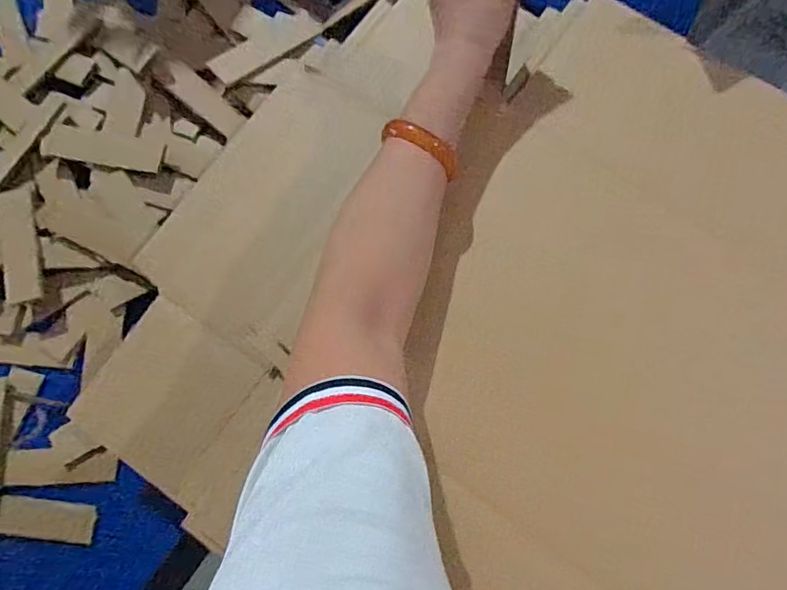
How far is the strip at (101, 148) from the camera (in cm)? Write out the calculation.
Opposite edges: (41, 141), (162, 159)
Real span ~ 14.0 cm
Apparent span = sqrt((162 - 41)**2 + (159 - 141)**2) = 122 px
Focal length ~ 500 px
Distance from the camera = focal length * real span / apparent span = 500 * 14.0 / 122 = 57.4 cm
